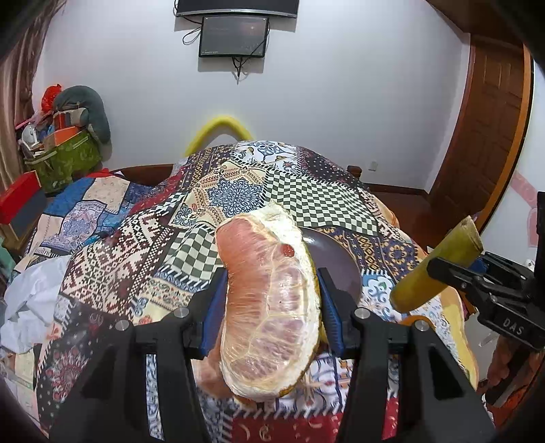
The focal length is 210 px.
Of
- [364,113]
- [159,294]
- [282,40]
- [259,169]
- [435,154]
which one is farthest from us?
[435,154]

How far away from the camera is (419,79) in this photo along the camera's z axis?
1.11m

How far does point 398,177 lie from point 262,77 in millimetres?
1538

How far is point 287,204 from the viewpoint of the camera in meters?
0.45

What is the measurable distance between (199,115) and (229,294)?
54.74 inches

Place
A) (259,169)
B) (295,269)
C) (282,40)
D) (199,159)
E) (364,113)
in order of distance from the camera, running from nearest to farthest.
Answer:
(295,269) → (259,169) → (199,159) → (282,40) → (364,113)

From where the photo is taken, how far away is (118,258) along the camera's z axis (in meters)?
0.26

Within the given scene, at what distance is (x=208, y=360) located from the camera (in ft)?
0.56

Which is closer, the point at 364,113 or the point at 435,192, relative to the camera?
the point at 364,113

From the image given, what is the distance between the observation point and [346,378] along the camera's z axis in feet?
0.58

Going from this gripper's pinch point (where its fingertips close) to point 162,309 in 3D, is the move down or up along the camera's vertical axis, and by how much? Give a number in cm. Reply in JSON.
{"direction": "down", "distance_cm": 7.3}

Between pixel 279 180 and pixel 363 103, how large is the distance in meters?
1.25

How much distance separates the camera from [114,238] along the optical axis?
0.910 ft

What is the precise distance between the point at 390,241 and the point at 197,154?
2.097 feet

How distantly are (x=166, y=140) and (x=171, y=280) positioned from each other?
1.34 m

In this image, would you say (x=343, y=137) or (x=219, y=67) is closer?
(x=219, y=67)

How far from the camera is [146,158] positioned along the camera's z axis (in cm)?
129.7

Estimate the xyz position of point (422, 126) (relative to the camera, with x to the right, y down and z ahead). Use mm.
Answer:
(1362, -850, 1414)

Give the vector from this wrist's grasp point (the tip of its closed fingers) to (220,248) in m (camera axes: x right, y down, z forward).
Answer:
(-0.034, -0.017, 0.000)

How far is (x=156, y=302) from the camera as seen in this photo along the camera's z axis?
0.21m

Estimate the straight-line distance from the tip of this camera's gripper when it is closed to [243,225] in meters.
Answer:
0.04

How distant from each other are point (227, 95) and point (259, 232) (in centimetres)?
133.5

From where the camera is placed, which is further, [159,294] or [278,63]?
[278,63]

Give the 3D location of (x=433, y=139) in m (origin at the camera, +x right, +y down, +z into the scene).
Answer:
(1.577, -0.796, 1.502)

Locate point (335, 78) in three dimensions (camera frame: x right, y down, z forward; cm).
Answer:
(42.1, -96.2, 114.1)

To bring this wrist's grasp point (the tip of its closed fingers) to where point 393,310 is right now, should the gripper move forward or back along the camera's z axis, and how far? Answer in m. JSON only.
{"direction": "forward", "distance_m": 0.119}

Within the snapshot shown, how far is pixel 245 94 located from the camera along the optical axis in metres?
1.16
